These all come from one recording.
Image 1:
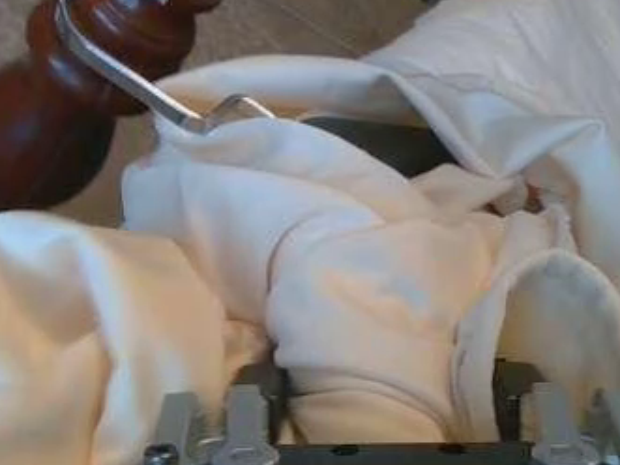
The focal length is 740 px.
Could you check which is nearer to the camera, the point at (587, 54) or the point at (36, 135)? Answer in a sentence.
Depth-wise, of the point at (587, 54) and the point at (36, 135), the nearer is the point at (36, 135).
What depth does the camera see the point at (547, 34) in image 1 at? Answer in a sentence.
The camera sees the point at (547, 34) in image 1 at a depth of 651 millimeters.
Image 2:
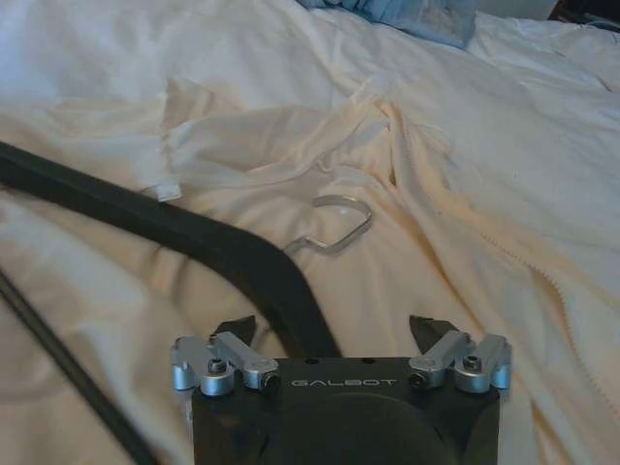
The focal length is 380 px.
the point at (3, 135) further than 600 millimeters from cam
Nope.
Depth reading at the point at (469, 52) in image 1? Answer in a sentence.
Along the camera's viewing axis, the point at (469, 52) in image 1 is 520 millimeters out.
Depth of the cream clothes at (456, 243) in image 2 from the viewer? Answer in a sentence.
As far as I can tell, the cream clothes at (456, 243) in image 2 is 272 millimeters from the camera.
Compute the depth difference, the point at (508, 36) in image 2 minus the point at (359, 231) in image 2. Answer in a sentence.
From the viewpoint, the point at (508, 36) in image 2 is farther than the point at (359, 231) in image 2 by approximately 768 millimeters.
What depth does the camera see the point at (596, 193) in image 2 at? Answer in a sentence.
The depth of the point at (596, 193) in image 2 is 433 millimeters.
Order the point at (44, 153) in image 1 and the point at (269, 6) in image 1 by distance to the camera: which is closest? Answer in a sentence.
From the camera's viewpoint, the closer of the point at (44, 153) in image 1 and the point at (269, 6) in image 1 is the point at (44, 153) in image 1.
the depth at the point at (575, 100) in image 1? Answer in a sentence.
The point at (575, 100) in image 1 is at a depth of 572 millimeters.
